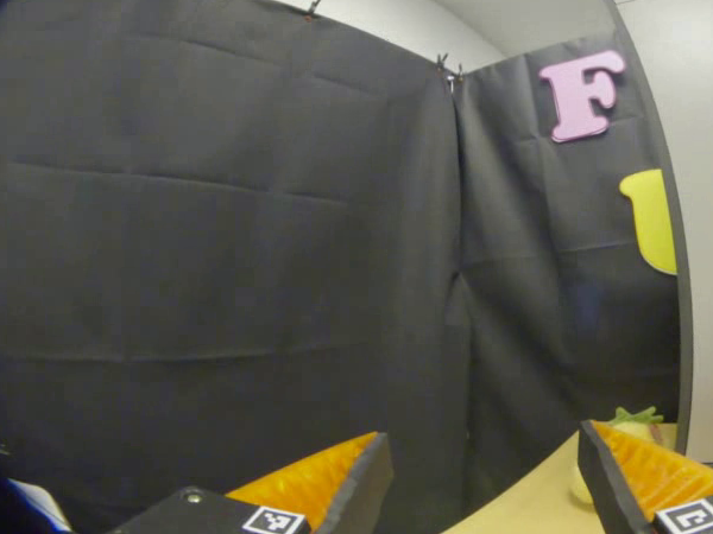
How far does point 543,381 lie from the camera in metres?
1.115

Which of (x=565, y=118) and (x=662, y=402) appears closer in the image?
(x=662, y=402)

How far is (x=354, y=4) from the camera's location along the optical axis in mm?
1441

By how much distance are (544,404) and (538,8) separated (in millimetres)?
2540

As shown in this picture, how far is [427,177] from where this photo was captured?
1156 mm

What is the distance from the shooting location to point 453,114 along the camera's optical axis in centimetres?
127.2

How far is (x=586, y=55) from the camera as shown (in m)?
0.912

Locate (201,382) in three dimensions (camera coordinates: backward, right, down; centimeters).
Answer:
(-72.5, -34.3, 26.8)

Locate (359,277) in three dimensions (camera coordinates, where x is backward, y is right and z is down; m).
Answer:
(-0.981, 0.007, 0.029)

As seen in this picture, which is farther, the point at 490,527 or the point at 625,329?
the point at 625,329

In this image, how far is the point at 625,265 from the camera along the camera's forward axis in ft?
2.918

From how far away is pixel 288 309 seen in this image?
860 mm

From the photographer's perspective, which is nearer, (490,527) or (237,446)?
(490,527)

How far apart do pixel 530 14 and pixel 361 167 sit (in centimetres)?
200.4

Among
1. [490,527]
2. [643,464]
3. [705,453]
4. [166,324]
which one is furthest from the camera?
[166,324]

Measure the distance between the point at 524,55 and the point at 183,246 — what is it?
1293mm

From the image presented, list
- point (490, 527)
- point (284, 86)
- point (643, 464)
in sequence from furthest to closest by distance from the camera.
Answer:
point (284, 86), point (490, 527), point (643, 464)

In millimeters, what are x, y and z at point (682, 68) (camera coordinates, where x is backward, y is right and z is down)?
(-323, 442, -338)

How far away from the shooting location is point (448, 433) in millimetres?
1070

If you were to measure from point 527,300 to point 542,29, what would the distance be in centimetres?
219.6

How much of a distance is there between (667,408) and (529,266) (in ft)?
2.320

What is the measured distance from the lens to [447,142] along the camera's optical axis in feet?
4.029

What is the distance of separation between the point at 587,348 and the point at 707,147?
2.839ft
